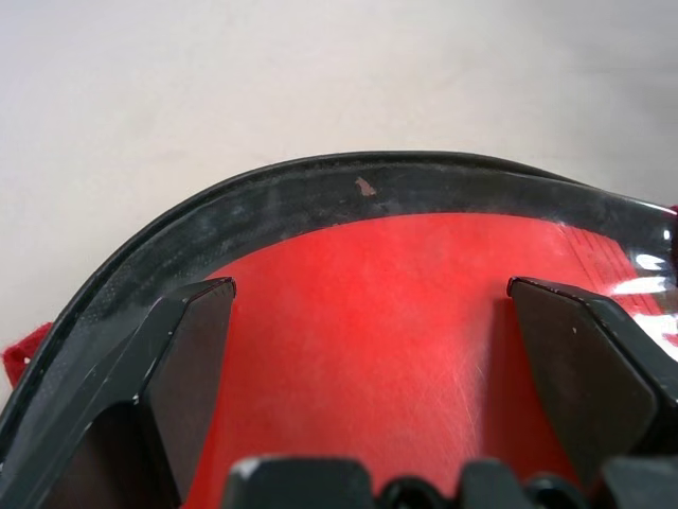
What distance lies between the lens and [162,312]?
2.88 inches

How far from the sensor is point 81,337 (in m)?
0.097

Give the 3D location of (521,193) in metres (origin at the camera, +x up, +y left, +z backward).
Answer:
(0.019, -0.055, -0.125)

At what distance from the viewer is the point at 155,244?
0.113 metres

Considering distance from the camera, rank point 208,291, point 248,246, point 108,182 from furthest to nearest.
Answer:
point 108,182
point 248,246
point 208,291

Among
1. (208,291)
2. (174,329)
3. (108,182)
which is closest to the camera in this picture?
(174,329)

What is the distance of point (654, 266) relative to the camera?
0.377 ft

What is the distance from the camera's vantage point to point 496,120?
18.7 centimetres

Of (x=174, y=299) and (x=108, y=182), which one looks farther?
(x=108, y=182)

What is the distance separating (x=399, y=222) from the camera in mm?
122

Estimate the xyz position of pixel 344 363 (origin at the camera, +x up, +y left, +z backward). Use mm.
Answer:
(-25, -1, -97)

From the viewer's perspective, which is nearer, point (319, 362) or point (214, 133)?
point (319, 362)

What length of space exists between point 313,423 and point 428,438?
0.025 m

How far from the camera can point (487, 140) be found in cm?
17.9

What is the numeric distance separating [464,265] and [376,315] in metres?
0.029

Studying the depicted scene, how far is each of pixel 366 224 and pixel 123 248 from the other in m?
0.067

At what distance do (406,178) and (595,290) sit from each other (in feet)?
0.199

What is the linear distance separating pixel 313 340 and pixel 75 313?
0.189ft

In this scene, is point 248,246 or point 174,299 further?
point 248,246

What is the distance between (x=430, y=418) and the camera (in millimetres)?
91

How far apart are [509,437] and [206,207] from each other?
3.79 inches

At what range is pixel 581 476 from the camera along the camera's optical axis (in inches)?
2.94

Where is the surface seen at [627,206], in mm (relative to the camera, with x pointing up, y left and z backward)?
(15, -84, -121)
